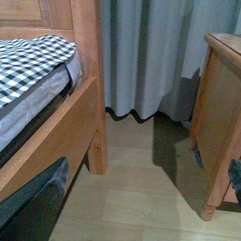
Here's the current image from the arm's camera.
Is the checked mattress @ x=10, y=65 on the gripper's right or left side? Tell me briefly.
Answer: Confirmed: left.
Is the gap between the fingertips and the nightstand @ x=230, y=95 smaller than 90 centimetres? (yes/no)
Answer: yes
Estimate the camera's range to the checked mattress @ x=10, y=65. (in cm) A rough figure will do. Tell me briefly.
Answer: Roughly 32 centimetres.
